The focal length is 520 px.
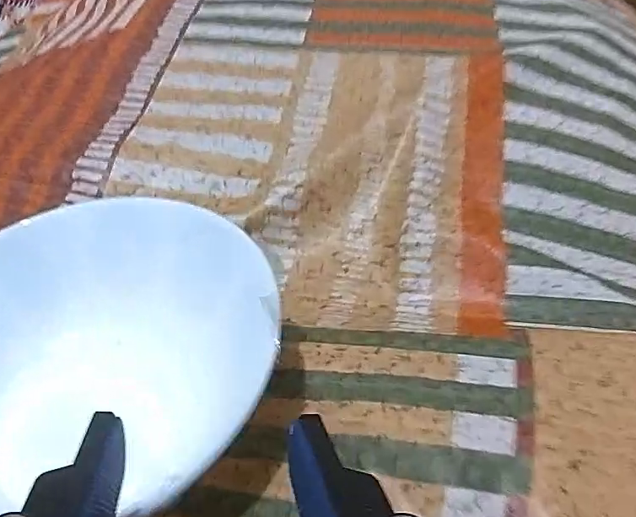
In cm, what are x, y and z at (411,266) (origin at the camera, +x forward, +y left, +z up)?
(21.5, -3.9, -0.3)

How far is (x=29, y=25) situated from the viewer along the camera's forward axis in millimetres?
417

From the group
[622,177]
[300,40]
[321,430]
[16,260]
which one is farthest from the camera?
[300,40]

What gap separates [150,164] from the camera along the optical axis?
0.25 meters

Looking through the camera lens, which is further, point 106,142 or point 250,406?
point 106,142

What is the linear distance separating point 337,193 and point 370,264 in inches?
1.52

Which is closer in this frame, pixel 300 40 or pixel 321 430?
pixel 321 430

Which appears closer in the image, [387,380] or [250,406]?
[250,406]

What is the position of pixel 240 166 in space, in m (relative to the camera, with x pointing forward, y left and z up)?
(0.248, 0.036, 0.045)

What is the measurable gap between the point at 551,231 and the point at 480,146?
0.05m

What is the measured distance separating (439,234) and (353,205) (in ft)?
0.13

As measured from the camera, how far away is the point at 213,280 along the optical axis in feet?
0.55

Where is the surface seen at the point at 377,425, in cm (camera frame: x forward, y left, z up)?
(15.4, -2.0, -5.0)

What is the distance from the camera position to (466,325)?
0.648 ft

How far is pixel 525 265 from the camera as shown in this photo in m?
0.21

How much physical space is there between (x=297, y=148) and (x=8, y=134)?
16.8cm

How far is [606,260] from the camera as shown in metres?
0.21

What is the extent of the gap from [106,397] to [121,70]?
0.683 feet

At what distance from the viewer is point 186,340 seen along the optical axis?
0.17 metres

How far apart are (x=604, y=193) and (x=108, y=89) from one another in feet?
0.90

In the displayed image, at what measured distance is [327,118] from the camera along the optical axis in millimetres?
262

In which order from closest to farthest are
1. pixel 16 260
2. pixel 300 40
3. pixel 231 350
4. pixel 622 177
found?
pixel 231 350 < pixel 16 260 < pixel 622 177 < pixel 300 40

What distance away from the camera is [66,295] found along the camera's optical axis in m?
0.18
